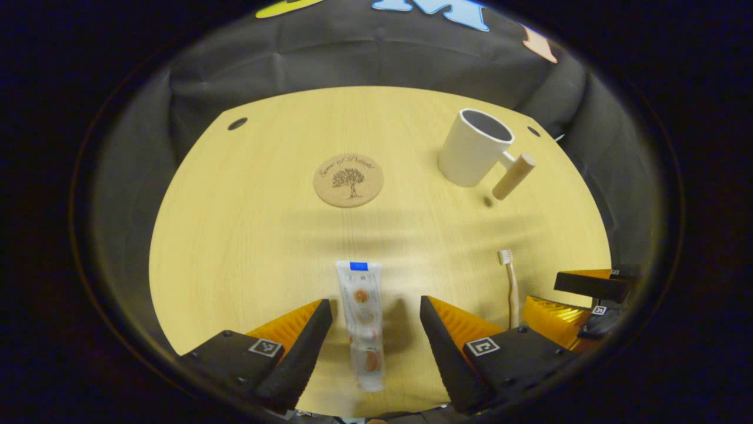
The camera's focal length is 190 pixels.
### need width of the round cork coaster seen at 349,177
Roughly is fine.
98 mm

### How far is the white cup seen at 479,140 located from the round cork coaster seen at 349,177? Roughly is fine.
183 mm

